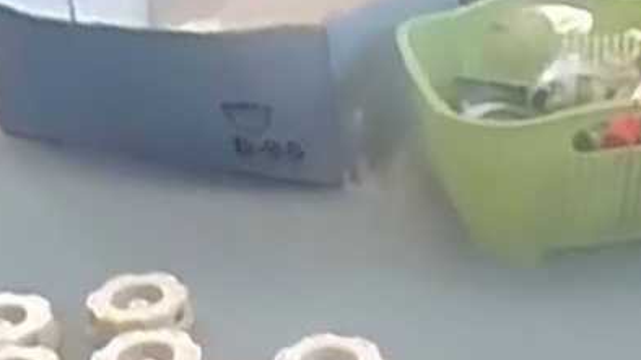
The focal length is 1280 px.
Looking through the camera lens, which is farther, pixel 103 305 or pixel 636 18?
pixel 636 18

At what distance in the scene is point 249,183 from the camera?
38.90 inches

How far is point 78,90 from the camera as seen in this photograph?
101.6cm

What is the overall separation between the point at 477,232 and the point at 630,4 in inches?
9.32

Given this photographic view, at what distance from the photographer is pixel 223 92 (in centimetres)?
95.8

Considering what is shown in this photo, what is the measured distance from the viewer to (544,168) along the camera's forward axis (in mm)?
787

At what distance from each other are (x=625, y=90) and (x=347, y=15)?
389 millimetres

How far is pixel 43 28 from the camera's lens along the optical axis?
0.999 metres

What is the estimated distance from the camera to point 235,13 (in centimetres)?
124.9

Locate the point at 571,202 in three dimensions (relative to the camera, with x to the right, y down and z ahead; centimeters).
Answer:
(15.8, 1.4, 80.4)

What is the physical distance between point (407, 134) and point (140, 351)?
1.019 feet

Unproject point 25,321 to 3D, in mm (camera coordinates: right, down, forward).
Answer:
(-175, 84, 760)

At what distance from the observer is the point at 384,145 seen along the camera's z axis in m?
0.954

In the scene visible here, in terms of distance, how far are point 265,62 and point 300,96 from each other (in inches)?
1.38

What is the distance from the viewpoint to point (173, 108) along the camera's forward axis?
0.980 metres

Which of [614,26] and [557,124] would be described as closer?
[557,124]

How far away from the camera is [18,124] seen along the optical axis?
1.062 m

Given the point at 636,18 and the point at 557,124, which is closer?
the point at 557,124

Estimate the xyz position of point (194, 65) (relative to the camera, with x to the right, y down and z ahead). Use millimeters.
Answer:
(-94, -84, 959)

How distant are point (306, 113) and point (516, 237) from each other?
0.199m

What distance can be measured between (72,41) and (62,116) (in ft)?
0.239
